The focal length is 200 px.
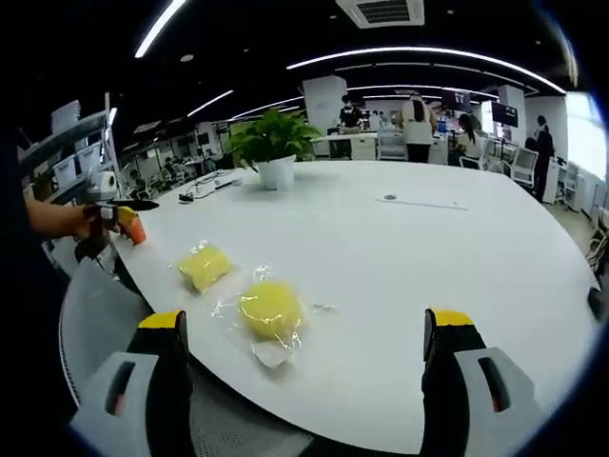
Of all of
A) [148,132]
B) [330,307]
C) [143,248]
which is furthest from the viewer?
[148,132]

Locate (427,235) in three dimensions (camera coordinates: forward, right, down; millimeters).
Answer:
(375, 262, 23)

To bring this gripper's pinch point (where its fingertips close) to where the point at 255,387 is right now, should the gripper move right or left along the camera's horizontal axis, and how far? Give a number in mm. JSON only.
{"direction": "left", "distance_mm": 69}

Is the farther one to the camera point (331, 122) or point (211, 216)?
point (331, 122)

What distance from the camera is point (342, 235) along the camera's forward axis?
1.424 feet

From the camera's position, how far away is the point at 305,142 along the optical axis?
2.499 feet

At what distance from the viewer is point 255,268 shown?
1.234 feet

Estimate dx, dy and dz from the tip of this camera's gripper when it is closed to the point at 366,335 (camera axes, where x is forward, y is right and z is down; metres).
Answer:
(0.088, 0.065, 0.084)

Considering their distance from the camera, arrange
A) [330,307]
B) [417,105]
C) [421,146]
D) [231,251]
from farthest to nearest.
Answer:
[421,146] > [417,105] > [231,251] > [330,307]

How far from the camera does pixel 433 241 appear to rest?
35.4cm

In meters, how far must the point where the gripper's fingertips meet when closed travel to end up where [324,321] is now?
0.14

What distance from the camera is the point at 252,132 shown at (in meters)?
0.69

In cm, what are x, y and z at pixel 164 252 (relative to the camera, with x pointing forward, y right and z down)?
(48.1, -41.9, 8.3)

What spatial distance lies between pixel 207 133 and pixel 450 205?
6017 mm

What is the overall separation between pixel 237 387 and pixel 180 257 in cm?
38.7

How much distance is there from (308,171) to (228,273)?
0.76 m

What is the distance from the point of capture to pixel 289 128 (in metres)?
0.69

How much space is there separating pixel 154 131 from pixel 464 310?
7188 mm

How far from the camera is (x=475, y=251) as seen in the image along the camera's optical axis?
0.29m

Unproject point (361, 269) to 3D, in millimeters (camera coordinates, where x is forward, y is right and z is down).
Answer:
(327, 94, 77)

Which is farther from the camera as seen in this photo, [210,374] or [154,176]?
[154,176]

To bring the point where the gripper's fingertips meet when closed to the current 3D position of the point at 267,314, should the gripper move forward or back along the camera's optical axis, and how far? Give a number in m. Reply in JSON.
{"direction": "forward", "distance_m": 0.103}

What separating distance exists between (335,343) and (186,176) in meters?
6.16

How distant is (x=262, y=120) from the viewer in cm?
66.2

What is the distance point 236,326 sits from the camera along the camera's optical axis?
25.6cm

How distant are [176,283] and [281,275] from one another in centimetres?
23.9

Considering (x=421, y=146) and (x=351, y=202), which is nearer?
(x=351, y=202)
